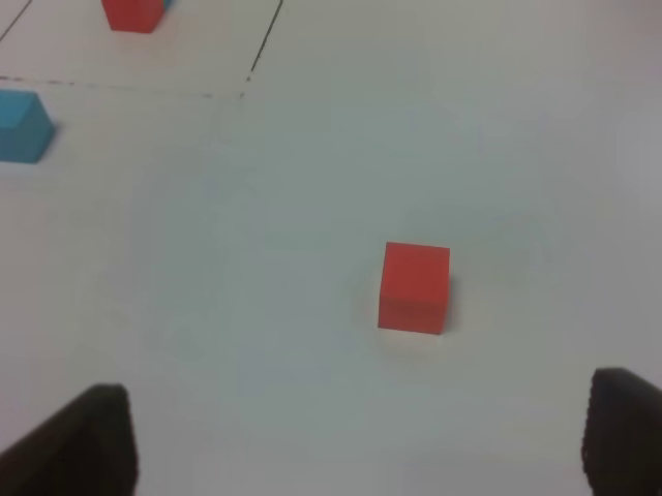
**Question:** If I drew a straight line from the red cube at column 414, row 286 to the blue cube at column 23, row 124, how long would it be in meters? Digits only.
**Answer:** 0.325

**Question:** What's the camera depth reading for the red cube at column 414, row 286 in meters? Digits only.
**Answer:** 0.373

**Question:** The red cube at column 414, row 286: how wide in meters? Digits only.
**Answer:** 0.041

